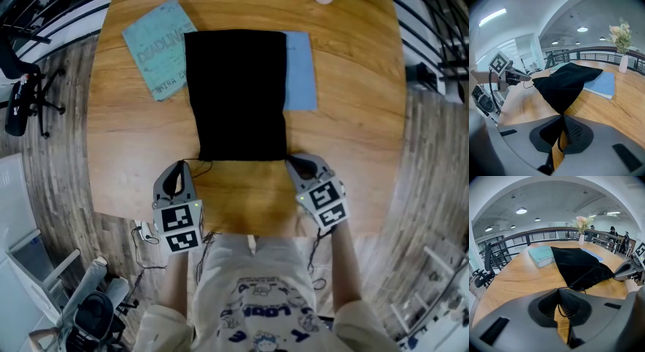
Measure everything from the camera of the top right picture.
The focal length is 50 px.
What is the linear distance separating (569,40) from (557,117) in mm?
6321

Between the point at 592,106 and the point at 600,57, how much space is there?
6.447m

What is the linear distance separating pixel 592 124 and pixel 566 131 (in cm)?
5.5

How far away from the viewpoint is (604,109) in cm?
8.8

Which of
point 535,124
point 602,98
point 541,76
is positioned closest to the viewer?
point 535,124

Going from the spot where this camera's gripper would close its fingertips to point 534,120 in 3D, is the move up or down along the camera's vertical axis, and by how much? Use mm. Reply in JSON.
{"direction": "down", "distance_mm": 25}

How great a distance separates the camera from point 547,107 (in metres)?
0.142

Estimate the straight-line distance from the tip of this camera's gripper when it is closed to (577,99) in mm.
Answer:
66

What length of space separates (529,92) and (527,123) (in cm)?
19.4

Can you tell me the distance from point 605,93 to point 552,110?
6.09 inches

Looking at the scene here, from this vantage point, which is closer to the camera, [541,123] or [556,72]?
[541,123]

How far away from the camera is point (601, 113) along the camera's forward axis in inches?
3.33

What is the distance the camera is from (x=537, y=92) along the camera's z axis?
0.225 m

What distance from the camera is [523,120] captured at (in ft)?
0.393

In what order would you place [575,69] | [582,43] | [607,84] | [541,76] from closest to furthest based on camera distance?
[607,84]
[575,69]
[541,76]
[582,43]

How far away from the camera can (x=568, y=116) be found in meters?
0.093

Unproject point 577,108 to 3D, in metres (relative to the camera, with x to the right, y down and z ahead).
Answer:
(0.049, 0.051, 0.116)

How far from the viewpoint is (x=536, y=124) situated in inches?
2.58

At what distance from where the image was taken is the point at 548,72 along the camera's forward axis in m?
0.472

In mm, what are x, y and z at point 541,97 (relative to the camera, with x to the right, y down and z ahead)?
(-56, 35, 185)

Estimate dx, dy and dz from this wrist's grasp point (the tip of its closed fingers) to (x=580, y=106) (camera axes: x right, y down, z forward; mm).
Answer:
(53, -10, 14)

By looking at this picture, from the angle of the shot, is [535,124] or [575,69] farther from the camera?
[575,69]

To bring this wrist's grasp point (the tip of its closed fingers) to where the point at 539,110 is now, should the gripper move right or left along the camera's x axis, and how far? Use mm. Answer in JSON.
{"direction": "left", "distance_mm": 57}

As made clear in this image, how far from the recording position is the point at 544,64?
2.521 meters

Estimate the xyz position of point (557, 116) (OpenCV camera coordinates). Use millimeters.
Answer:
(0, 57, 96)

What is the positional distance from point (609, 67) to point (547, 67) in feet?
5.769

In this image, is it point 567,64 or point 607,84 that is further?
point 567,64
